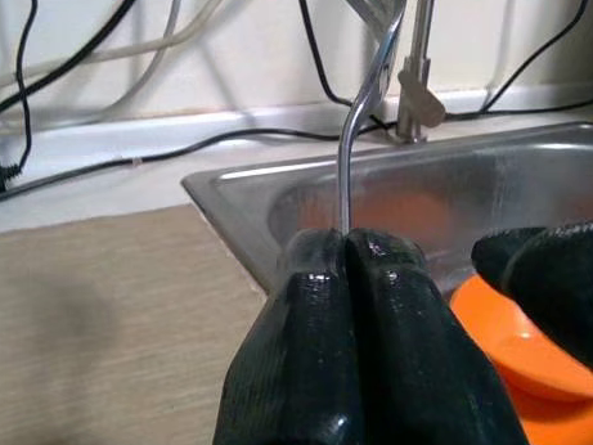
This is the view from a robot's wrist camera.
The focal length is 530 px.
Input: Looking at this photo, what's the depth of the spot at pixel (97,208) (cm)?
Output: 39.4 centimeters
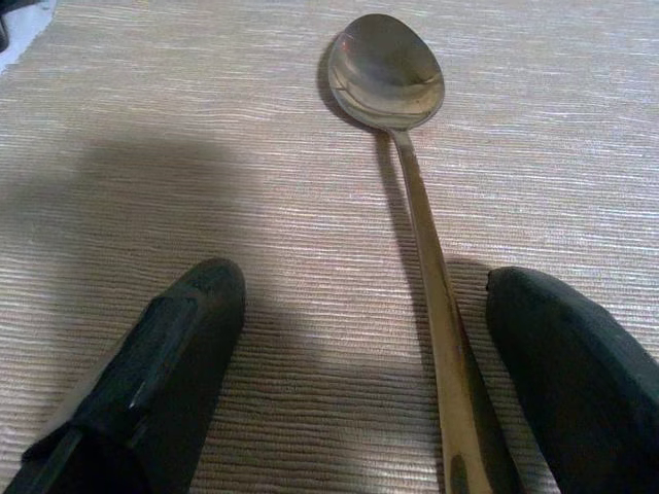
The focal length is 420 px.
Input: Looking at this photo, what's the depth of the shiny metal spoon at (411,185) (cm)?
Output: 11.9 centimeters
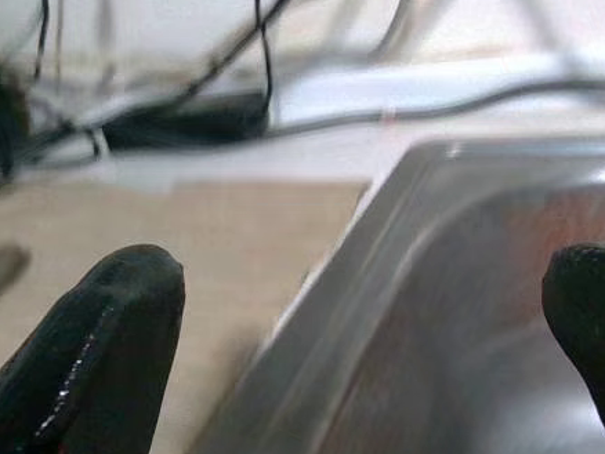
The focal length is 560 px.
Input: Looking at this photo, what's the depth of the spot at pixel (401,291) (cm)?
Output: 23.6 centimeters
